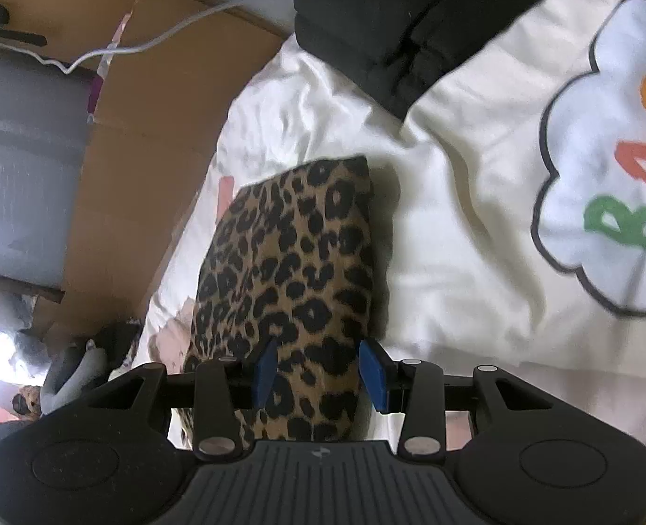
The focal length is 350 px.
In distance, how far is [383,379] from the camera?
0.097m

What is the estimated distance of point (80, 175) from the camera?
495 mm

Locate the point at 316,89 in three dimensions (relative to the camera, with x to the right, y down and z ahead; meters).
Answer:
(-0.006, -0.164, 0.302)

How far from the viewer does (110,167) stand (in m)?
0.500

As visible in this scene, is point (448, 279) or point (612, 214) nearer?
point (612, 214)

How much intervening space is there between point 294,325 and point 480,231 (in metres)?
0.121

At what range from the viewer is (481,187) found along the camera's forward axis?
0.164m

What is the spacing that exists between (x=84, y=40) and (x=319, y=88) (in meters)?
0.658

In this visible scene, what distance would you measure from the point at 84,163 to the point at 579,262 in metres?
0.651

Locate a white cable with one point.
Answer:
[147,44]

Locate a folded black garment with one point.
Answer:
[400,13]

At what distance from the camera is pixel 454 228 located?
168 mm

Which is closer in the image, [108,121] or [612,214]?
[612,214]

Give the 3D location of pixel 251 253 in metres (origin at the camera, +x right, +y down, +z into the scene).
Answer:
(-0.056, -0.007, 0.270)

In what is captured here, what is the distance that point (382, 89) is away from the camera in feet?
0.730

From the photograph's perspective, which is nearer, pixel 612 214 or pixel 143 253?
pixel 612 214

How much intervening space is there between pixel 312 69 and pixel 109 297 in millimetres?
779

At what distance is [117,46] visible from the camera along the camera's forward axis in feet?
1.090

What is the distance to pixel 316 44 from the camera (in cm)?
28.4
